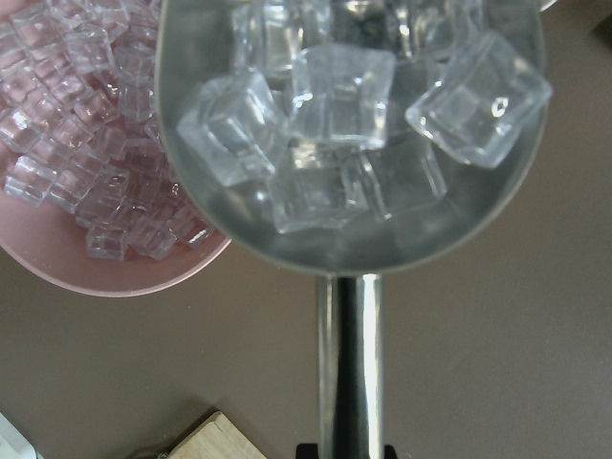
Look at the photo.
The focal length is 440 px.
From this photo, how wide is the ice seen at (474, 114)? Tell me briefly.
0.03 metres, roughly.

Estimate the distance between the camera and the ice seen at (474, 114). Answer in a sentence.
I'd estimate 0.11 metres.

